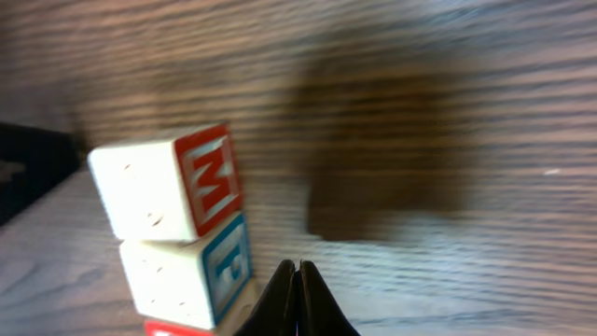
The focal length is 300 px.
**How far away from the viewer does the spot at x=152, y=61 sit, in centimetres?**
10.7

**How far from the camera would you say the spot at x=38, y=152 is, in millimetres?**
115

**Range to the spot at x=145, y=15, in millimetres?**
102

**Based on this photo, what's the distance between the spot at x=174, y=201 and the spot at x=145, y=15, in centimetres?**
6.6

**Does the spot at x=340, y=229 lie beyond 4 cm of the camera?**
Yes

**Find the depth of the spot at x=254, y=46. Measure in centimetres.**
9.5

